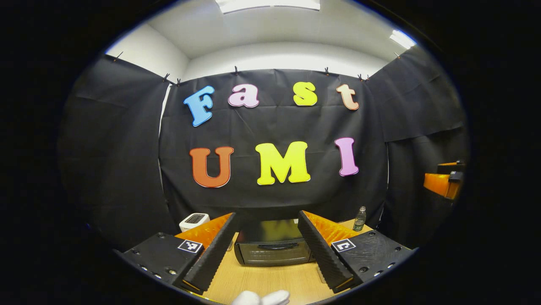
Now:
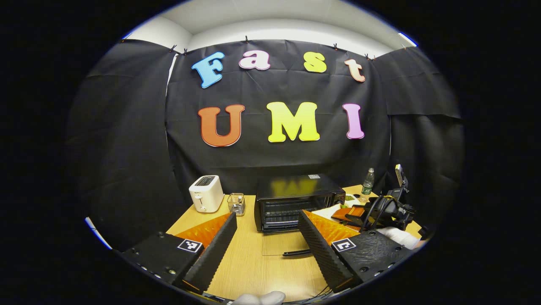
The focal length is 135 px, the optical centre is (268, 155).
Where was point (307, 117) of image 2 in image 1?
[296, 158]
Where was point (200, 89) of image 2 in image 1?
[191, 127]
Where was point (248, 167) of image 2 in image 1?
[237, 208]
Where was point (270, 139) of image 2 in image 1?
[259, 181]
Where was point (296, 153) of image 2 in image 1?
[286, 195]
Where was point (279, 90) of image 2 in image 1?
[268, 130]
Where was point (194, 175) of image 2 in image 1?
[187, 210]
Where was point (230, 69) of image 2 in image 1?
[220, 106]
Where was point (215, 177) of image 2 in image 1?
[205, 215]
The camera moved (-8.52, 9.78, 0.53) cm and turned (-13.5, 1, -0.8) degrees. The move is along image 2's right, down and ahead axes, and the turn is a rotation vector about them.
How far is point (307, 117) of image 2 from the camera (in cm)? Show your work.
In image 1: (296, 158)
Lens distortion: too large to triangulate
Estimated depth ≈ 82.6 cm
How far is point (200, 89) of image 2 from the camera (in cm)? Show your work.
In image 1: (191, 127)
Lens distortion: too large to triangulate
Estimated depth ≈ 73.7 cm
